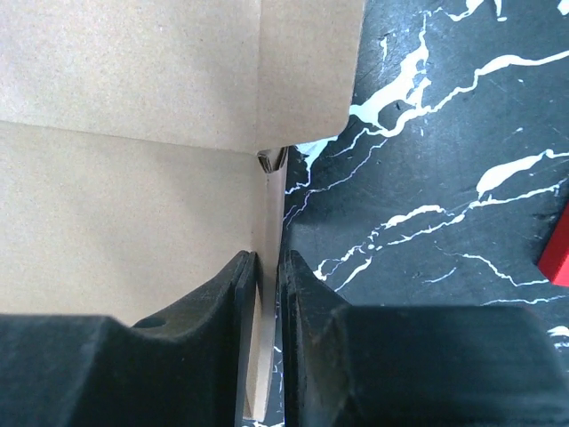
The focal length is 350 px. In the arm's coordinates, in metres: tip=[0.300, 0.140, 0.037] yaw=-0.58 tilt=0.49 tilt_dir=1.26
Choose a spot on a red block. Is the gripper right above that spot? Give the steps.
Red block: pixel (554, 262)
Going straight down, the gripper lands at: (268, 249)
Gap right in the picture ≈ 0.126 m
Gap up in the picture ≈ -0.002 m
Picture right, in the arm's axes = (cos(yaw), sin(yaw)) = (cos(-0.58), sin(-0.58)) = (0.836, -0.548)
Picture up, in the arm's axes = (-sin(yaw), cos(yaw)) = (0.548, 0.836)
Move = gap right * picture right + gap up * picture up = 0.126 * (0.836, -0.548) + (-0.002) * (0.548, 0.836) = (0.104, -0.071) m
New position = tip + move = (0.300, 0.140) + (0.104, -0.071) = (0.404, 0.069) m
Length of the move = sqrt(0.104^2 + (-0.071)^2) = 0.126 m
Lined up (within 0.02 m)? 0.126 >= 0.02, so no
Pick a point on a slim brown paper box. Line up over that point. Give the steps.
Slim brown paper box: pixel (121, 220)
Going straight down, the gripper lands at: (268, 249)
Gap right in the picture ≈ -0.076 m
Gap up in the picture ≈ 0.004 m
Picture right, in the arm's axes = (cos(yaw), sin(yaw)) = (cos(-0.58), sin(-0.58)) = (0.836, -0.548)
Picture up, in the arm's axes = (-sin(yaw), cos(yaw)) = (0.548, 0.836)
Move = gap right * picture right + gap up * picture up = -0.076 * (0.836, -0.548) + 0.004 * (0.548, 0.836) = (-0.061, 0.045) m
New position = tip + move = (0.300, 0.140) + (-0.061, 0.045) = (0.239, 0.185) m
Length of the move = sqrt((-0.061)^2 + 0.045^2) = 0.076 m
Lined up already (within 0.02 m)? 0.076 >= 0.02, so no
